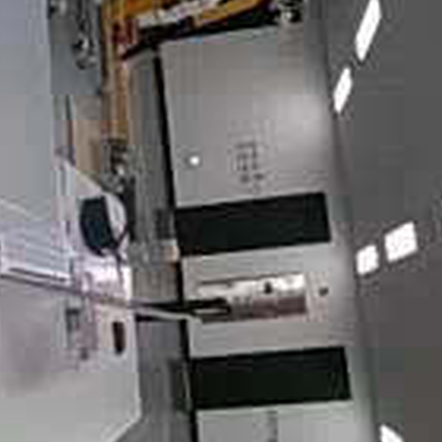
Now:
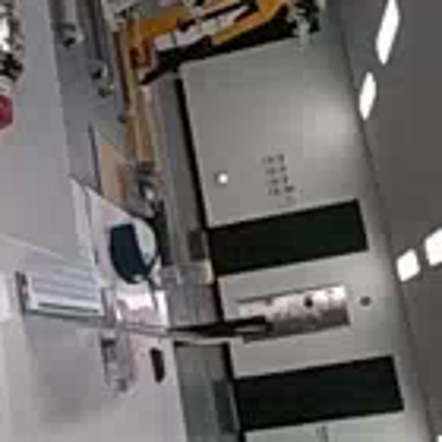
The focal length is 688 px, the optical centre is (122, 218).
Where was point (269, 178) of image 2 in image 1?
[240, 163]
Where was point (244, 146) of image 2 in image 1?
[218, 130]
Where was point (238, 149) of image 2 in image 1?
[211, 133]
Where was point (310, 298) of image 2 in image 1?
[270, 284]
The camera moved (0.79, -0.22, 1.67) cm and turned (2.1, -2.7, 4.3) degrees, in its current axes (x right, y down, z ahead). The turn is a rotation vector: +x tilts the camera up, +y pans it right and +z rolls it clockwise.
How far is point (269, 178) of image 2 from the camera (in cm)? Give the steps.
In image 1: (240, 163)
Lens distortion: small
Corrected for the turn = (240, 163) rotated by (-2.1, 2.7, -4.3) degrees = (270, 178)
Shift in x = 270 − 269 = 1 px, too small to triangulate
Depth ≈ 694.2 cm
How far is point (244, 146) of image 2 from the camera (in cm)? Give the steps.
In image 1: (218, 130)
Lens distortion: small
Corrected for the turn = (218, 130) rotated by (-2.1, 2.7, -4.3) degrees = (245, 147)
Shift in x = 245 − 244 = 1 px, too small to triangulate
Depth ≈ 700.7 cm
